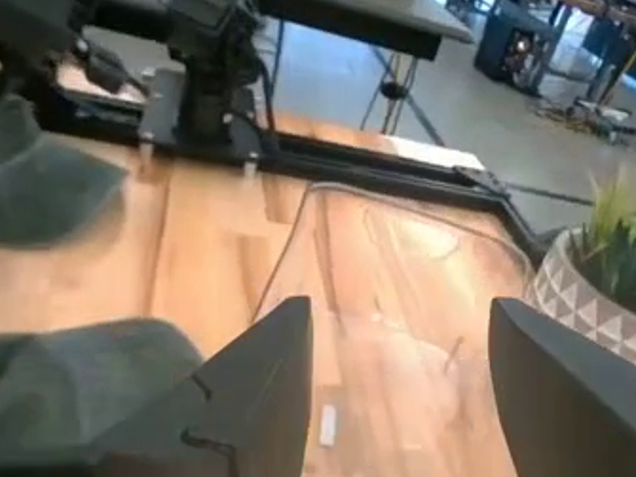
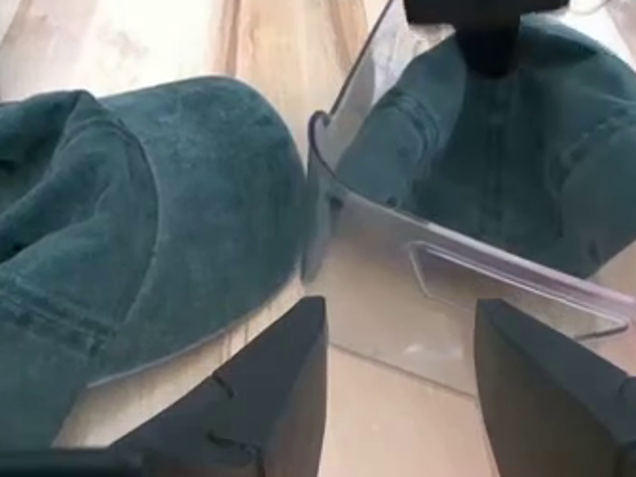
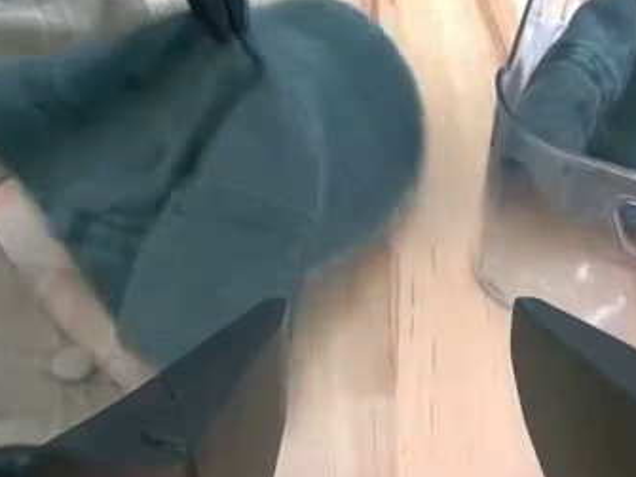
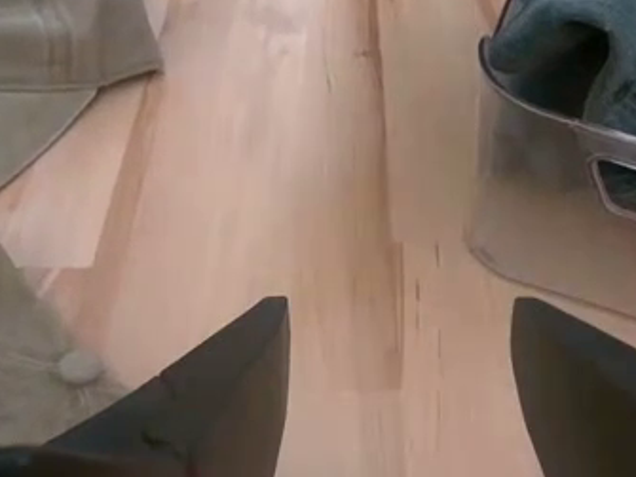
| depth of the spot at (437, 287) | 27 centimetres. |
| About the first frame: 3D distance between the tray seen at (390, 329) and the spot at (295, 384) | 43 centimetres. |
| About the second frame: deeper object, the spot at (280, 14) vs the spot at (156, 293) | The spot at (280, 14). |
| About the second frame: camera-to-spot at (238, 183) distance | 29 centimetres. |
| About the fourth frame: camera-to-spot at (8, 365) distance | 25 centimetres. |
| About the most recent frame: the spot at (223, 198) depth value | 31 centimetres. |
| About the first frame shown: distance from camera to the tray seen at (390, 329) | 50 centimetres. |
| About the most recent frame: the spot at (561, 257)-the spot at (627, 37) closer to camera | The spot at (627, 37). |
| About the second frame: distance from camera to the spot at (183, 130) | 29 centimetres. |
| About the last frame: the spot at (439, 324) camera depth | 26 centimetres. |
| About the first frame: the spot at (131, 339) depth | 37 centimetres. |
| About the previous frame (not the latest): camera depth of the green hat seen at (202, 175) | 23 centimetres. |
